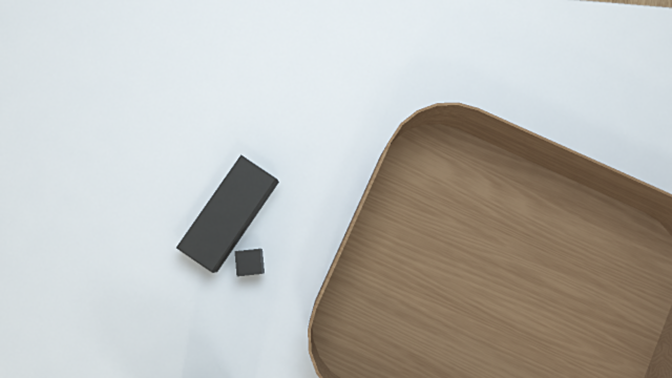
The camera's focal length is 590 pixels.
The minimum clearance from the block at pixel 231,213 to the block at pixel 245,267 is 0.4 cm.
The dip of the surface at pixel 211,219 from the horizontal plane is 0°.
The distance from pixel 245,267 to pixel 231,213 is 4.7 cm.
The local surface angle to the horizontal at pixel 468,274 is 0°.
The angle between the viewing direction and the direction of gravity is 6°.
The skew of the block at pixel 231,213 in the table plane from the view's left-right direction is 56°.
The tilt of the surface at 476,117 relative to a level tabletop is 90°.
